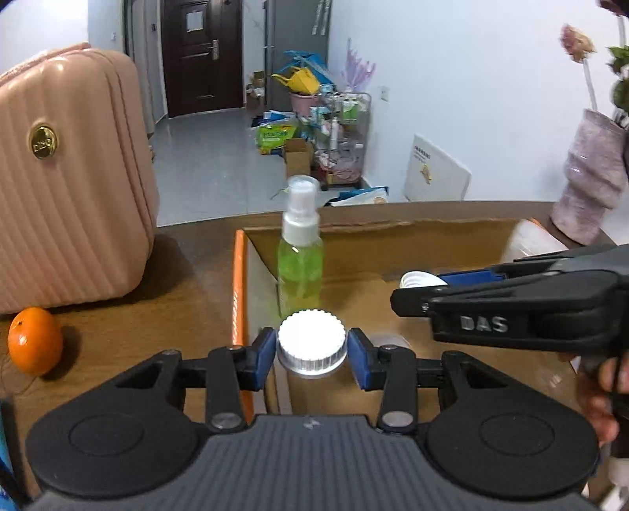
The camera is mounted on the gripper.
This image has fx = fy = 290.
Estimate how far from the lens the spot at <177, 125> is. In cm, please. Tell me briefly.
Roughly 331.5 centimetres from the viewpoint.
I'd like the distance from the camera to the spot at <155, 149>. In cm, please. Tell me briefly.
It's 264.4 centimetres away.
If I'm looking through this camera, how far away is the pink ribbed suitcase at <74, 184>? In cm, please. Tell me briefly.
15.6 centimetres from the camera.
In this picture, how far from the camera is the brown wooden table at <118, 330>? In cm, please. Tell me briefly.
It's roughly 22.5 centimetres from the lens.
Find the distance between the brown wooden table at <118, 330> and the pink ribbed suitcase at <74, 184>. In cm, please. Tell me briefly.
13.9 centimetres or so.
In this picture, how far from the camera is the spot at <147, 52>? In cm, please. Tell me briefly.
253.3 centimetres from the camera.
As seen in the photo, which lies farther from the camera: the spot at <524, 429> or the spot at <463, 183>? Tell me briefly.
Probably the spot at <463, 183>.
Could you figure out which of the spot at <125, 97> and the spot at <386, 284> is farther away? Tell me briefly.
The spot at <386, 284> is the more distant one.
